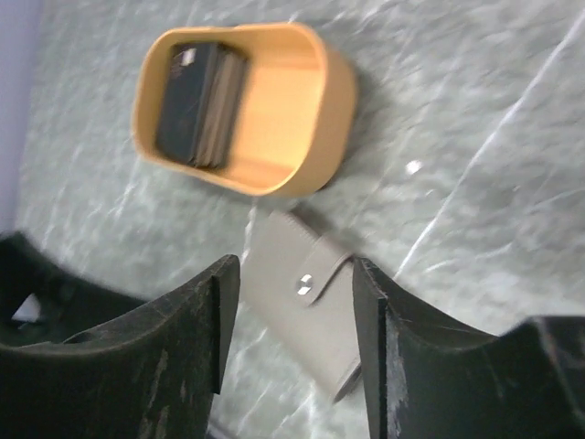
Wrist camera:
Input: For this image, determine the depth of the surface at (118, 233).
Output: ~42.7 cm
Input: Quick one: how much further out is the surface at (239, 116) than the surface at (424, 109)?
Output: ~8.7 cm
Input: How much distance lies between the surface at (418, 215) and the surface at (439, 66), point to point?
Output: ~8.3 cm
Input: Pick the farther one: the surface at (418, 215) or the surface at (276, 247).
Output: The surface at (276, 247)
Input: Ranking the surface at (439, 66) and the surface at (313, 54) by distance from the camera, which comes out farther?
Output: The surface at (313, 54)
